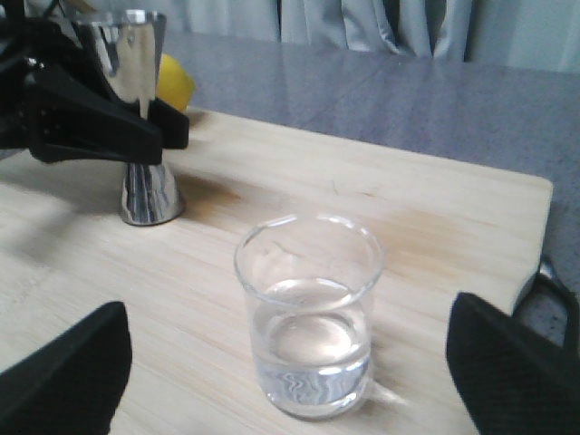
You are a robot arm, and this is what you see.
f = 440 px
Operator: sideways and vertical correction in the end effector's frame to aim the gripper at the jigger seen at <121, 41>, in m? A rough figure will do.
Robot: 0.08 m to the left / 0.07 m up
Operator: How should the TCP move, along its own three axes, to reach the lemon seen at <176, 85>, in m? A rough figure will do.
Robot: 0.09 m to the left / 0.04 m up / 0.29 m forward
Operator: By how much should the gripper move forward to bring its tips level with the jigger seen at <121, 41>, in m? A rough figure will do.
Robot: about 0.14 m
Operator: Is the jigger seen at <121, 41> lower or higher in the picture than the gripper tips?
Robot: higher
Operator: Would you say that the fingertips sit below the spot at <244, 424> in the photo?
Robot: no
